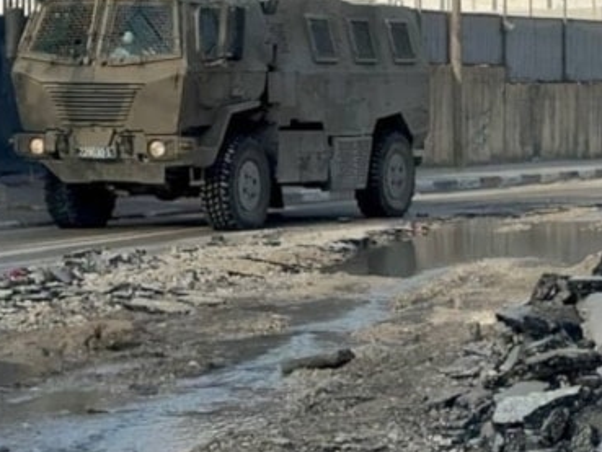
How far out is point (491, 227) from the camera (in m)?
21.4

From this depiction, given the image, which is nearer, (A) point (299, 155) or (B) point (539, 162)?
(A) point (299, 155)

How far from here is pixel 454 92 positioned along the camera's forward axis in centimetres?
3409

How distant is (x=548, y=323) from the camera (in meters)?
10.5

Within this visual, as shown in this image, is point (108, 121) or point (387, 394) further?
point (108, 121)

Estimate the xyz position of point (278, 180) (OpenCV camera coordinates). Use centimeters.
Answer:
(-25, -52, 2059)

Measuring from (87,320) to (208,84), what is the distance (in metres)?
6.79

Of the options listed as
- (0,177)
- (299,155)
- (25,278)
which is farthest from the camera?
(0,177)

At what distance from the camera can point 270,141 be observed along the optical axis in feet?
66.8

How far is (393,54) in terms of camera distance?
2263 centimetres

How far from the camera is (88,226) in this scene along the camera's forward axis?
21.0m

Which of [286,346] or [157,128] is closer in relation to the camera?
[286,346]

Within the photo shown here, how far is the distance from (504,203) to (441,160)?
31.7 feet

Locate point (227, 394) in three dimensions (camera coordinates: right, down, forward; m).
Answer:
(-0.40, 0.92, 10.04)

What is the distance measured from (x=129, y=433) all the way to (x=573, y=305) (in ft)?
12.2

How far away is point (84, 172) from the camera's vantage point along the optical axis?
64.6 ft

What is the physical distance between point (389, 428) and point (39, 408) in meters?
2.03

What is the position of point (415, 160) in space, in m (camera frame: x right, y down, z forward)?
(1.45, -0.83, 23.05)

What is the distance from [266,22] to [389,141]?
3.08 m

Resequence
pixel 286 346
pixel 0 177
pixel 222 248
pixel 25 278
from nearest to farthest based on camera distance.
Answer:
pixel 286 346, pixel 25 278, pixel 222 248, pixel 0 177

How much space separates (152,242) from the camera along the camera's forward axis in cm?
1884

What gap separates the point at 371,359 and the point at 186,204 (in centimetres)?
1457

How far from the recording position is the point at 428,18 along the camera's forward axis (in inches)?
1379
